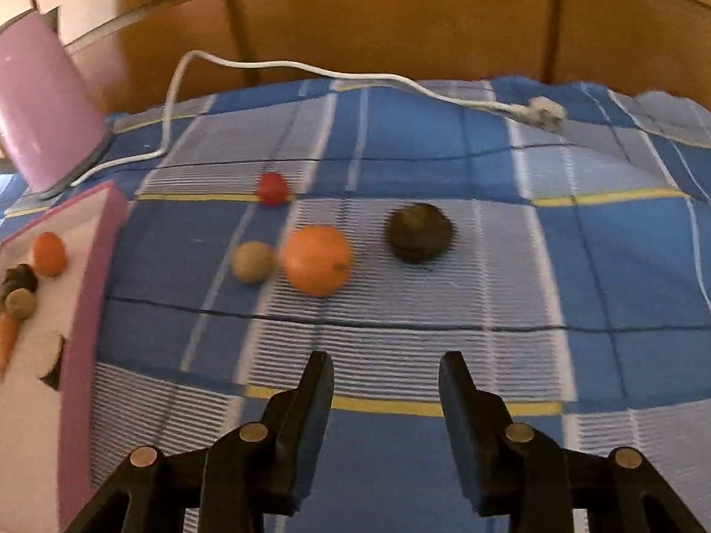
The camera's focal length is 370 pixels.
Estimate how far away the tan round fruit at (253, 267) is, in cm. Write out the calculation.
Real size: about 2.6 cm
Edges: (253, 241), (253, 283)
Size in the image = 283 - 241 = 42 px
Distance from the camera = focal length * real size / size in the image = 370 * 2.6 / 42 = 22.9 cm
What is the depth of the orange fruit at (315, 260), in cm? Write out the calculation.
Real size: about 4.0 cm
Edges: (285, 276), (349, 244)
Size in the image = sqrt((349 - 285)^2 + (276 - 244)^2) = 72 px
Distance from the camera = focal length * real size / size in the image = 370 * 4.0 / 72 = 20.6 cm
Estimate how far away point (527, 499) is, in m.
0.055
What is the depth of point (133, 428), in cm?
16.0
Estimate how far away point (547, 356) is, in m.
0.181
